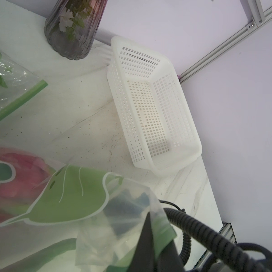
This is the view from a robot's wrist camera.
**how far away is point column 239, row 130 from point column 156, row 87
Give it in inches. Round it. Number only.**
16

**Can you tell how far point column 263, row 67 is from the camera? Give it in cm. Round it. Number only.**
54

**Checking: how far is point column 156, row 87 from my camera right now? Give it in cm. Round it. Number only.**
59

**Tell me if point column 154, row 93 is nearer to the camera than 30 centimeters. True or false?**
False

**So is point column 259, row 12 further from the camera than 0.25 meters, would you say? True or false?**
True

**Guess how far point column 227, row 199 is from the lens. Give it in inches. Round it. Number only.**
26

